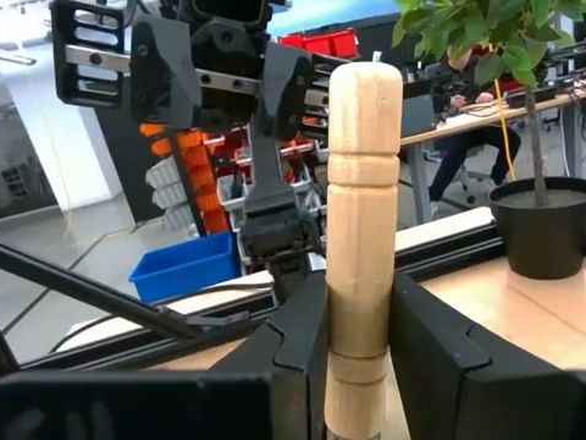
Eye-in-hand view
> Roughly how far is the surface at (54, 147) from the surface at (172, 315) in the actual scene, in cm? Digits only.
496.8
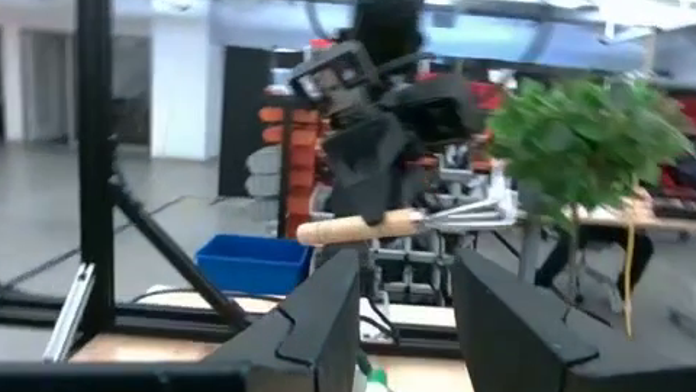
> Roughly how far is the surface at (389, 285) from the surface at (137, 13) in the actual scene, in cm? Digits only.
439.9
